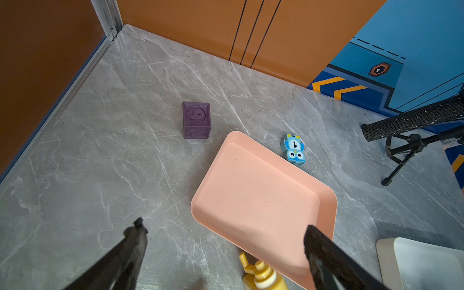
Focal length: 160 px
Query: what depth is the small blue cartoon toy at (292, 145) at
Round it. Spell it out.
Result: sixteen inches
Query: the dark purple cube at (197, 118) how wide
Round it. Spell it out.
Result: two inches
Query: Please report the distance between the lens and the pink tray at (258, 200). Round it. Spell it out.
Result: thirteen inches
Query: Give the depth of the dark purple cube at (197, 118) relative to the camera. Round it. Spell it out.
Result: thirteen inches
